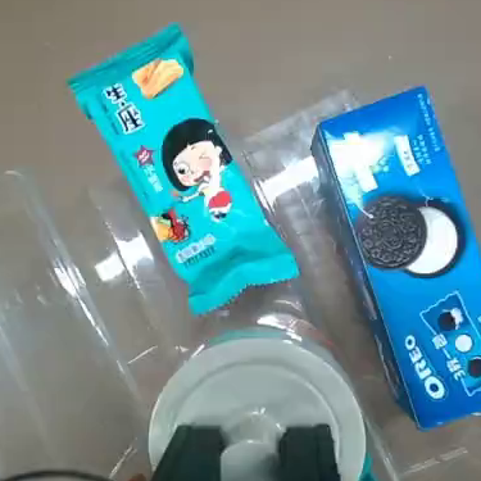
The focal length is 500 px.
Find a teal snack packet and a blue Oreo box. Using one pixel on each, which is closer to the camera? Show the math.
Teal snack packet: pixel (143, 99), depth ≈ 21.5 cm
Blue Oreo box: pixel (404, 230), depth ≈ 25.9 cm
Comparison: 21.5 < 25.9
Answer: teal snack packet
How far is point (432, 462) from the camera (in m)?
0.355
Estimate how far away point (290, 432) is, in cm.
15.1
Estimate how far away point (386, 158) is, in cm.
25.7
